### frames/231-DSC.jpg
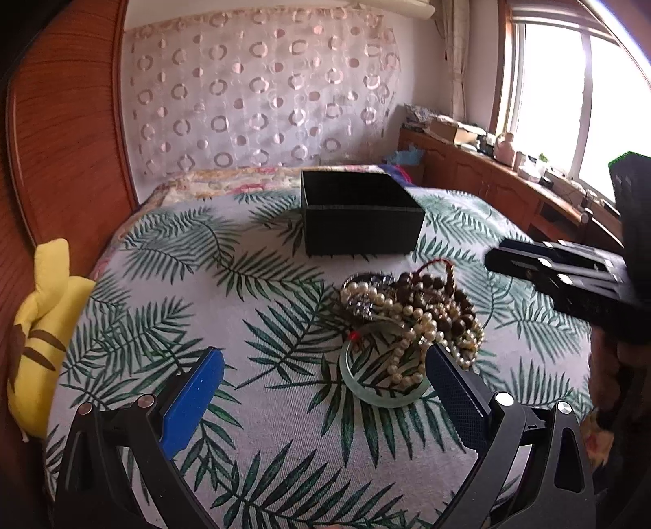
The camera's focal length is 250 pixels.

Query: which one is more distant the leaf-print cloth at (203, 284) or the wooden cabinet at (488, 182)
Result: The wooden cabinet
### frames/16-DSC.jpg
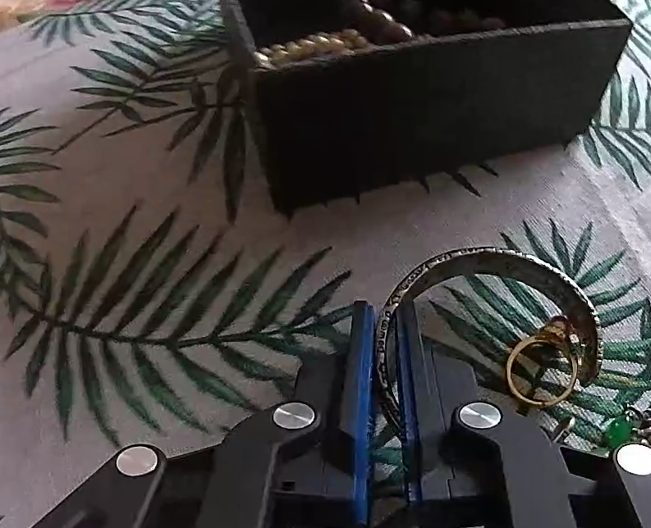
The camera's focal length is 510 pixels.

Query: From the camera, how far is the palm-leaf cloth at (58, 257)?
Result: Approximately 15.2 cm
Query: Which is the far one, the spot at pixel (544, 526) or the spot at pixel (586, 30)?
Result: The spot at pixel (586, 30)
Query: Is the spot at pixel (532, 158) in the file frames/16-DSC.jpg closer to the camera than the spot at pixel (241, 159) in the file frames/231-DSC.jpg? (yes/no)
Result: Yes
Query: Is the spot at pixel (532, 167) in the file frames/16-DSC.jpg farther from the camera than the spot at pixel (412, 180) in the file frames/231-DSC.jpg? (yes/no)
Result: No
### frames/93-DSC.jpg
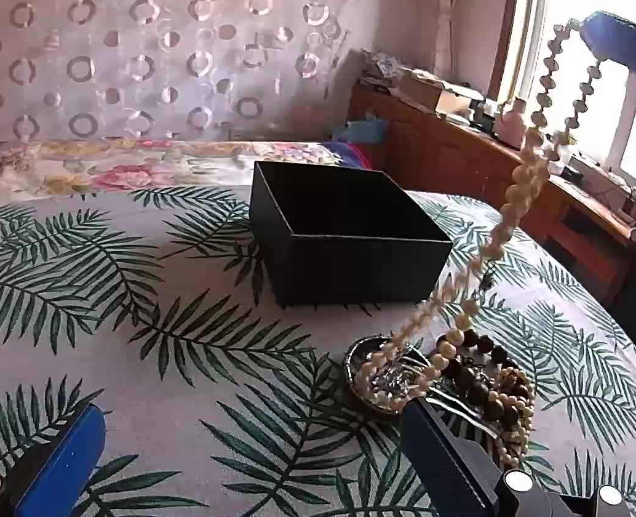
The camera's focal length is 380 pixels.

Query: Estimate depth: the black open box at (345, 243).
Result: Approximately 23.7 cm
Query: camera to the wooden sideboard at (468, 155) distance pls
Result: Approximately 156.4 cm
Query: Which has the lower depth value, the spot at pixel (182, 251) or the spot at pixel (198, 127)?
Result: The spot at pixel (182, 251)
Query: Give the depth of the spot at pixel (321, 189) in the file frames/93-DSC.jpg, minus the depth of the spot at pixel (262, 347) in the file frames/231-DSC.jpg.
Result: 16.5 cm
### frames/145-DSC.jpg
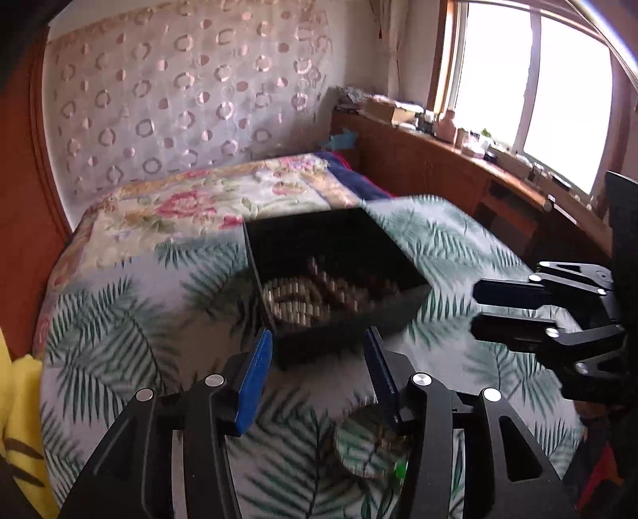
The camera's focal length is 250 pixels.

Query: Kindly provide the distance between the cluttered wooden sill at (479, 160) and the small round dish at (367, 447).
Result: Approximately 152.3 cm
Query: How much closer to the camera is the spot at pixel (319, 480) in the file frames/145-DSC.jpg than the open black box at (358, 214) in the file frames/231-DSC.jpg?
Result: 12.0 cm
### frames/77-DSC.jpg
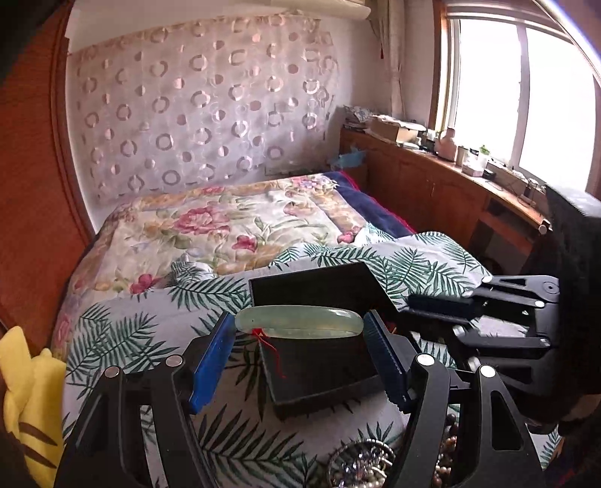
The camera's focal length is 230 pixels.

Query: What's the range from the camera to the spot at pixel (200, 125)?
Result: Approximately 150.2 cm
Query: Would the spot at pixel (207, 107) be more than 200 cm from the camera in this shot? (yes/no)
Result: No
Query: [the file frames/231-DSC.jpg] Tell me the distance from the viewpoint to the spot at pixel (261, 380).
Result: Approximately 15.8 cm
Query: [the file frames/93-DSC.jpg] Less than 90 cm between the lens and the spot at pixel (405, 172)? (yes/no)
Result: No
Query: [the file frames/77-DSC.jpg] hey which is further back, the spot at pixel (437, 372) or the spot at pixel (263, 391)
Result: The spot at pixel (263, 391)
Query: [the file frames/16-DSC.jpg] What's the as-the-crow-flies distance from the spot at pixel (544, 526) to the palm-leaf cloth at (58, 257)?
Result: Approximately 15.5 cm
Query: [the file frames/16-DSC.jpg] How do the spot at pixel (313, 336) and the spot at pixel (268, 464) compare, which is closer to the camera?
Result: The spot at pixel (268, 464)
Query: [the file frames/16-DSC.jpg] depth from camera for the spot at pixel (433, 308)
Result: Approximately 14.1 cm
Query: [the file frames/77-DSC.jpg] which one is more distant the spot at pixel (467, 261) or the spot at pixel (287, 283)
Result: The spot at pixel (467, 261)
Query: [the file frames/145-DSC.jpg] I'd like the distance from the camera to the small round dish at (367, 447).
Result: Approximately 13.6 cm
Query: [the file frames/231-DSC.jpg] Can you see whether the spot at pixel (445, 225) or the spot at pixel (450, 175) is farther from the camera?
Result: The spot at pixel (450, 175)
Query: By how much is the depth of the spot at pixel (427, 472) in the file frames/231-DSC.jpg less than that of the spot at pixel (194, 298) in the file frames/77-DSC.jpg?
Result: 16.1 cm
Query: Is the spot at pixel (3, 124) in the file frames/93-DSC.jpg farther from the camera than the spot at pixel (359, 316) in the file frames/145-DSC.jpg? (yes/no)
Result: Yes
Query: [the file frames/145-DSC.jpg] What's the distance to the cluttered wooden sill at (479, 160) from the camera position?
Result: Approximately 109.4 cm
